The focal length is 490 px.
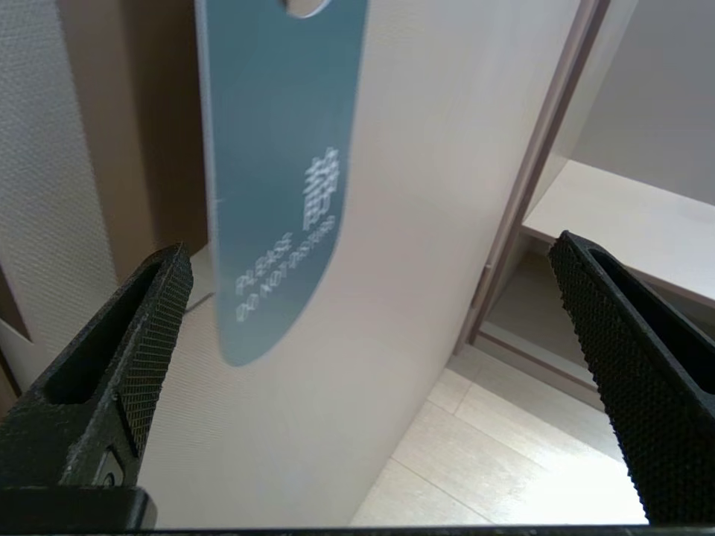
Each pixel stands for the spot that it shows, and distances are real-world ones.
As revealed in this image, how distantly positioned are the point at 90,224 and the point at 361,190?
0.735 ft

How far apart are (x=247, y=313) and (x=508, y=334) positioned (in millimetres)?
1226

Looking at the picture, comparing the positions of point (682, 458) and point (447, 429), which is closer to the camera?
point (682, 458)

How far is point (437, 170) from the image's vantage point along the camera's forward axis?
519mm

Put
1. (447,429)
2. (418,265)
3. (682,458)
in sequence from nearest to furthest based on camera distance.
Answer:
1. (682,458)
2. (418,265)
3. (447,429)

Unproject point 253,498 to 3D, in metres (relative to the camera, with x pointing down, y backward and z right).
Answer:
(0.215, -0.447, -0.098)

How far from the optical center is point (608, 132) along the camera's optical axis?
4.694 ft

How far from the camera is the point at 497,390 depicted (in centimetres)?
126.6

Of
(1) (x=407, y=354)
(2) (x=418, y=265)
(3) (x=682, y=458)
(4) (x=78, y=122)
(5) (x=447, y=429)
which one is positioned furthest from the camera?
(5) (x=447, y=429)

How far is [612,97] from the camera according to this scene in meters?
1.388

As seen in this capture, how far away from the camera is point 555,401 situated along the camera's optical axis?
1.269m

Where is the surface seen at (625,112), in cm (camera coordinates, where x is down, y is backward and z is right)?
(-42.7, -138.9, 73.4)

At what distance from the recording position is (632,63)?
132.8 cm

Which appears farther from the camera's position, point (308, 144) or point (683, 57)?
point (683, 57)

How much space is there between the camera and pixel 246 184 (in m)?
0.152

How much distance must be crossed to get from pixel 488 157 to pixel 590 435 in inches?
33.22

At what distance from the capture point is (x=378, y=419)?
791 millimetres

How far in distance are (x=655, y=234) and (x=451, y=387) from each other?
0.609m

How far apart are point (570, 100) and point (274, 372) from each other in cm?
85.0

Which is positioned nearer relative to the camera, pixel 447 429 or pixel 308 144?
pixel 308 144

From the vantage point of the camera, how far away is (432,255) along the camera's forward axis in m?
0.655

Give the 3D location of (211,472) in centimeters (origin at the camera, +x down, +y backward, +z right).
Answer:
(15.1, -35.3, -10.8)

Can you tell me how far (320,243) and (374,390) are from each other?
49.7cm
